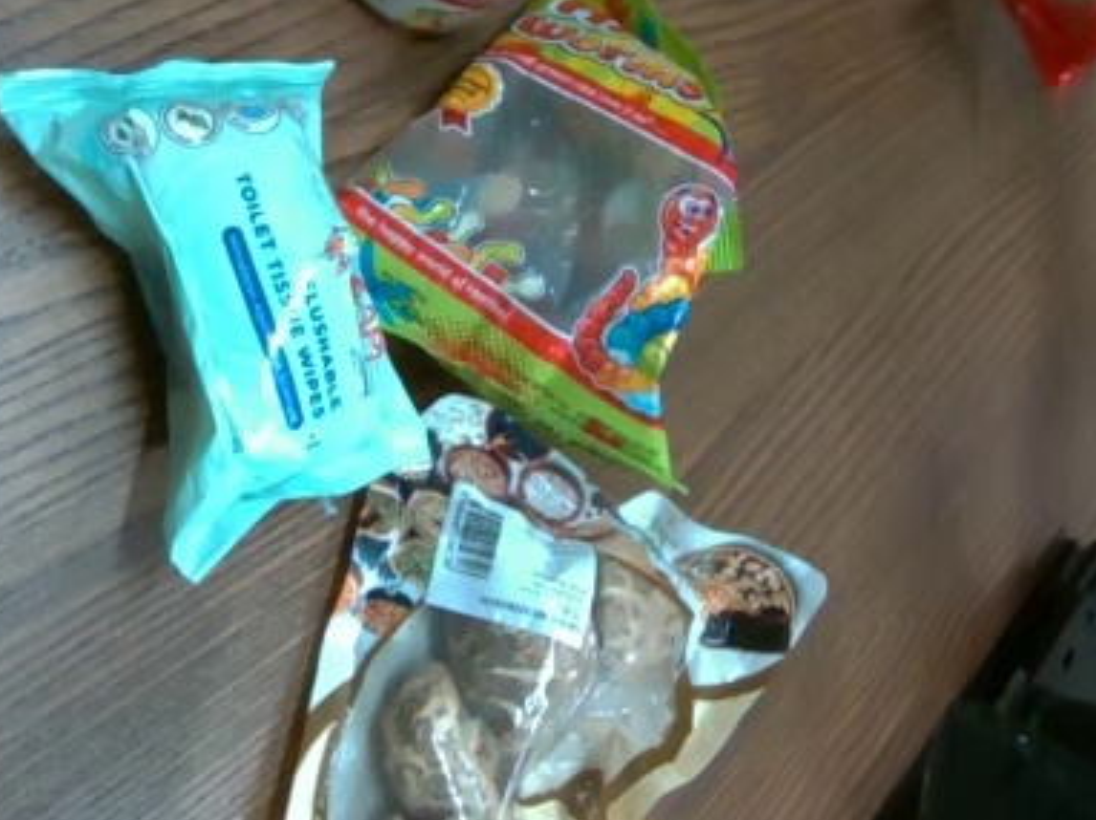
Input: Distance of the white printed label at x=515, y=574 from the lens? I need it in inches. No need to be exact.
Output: 11 inches or so.
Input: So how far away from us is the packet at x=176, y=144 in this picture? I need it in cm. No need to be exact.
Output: Around 22 centimetres.
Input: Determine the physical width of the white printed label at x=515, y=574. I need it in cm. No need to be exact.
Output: 3 centimetres
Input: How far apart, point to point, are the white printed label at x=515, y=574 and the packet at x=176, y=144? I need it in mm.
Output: Around 149 millimetres, point to point.
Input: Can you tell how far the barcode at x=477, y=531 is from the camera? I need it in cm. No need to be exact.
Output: Estimated at 28 centimetres.
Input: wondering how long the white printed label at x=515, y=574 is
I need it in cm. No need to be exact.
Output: I'd say 5 centimetres.
